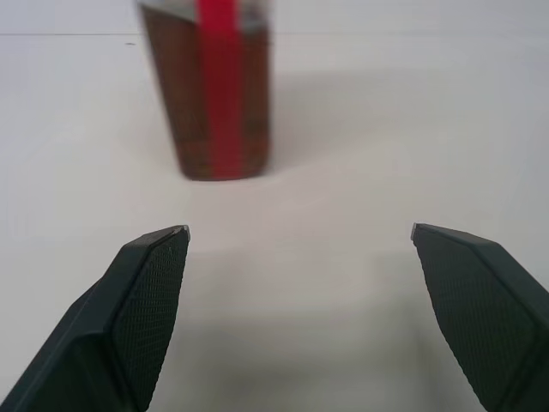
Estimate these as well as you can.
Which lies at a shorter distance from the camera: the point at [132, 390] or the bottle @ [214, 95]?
point at [132, 390]
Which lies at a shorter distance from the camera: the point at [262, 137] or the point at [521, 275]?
point at [521, 275]
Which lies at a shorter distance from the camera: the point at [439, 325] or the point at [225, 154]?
point at [439, 325]
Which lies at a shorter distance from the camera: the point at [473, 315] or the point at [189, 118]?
point at [473, 315]
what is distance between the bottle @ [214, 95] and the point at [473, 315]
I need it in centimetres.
10.6
